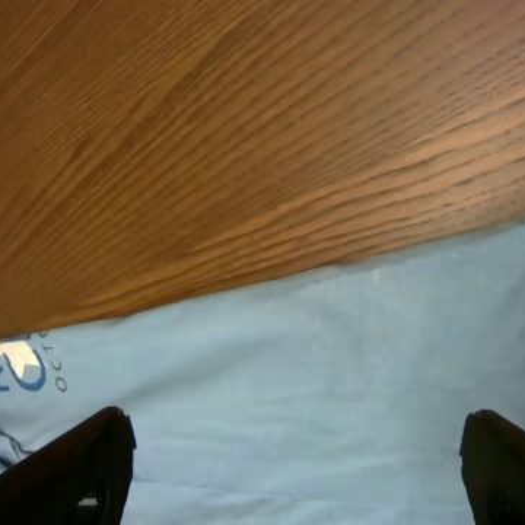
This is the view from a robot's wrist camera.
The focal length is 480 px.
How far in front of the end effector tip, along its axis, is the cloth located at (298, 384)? approximately 179 mm
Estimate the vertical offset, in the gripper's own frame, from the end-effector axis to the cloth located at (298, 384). 133 mm down
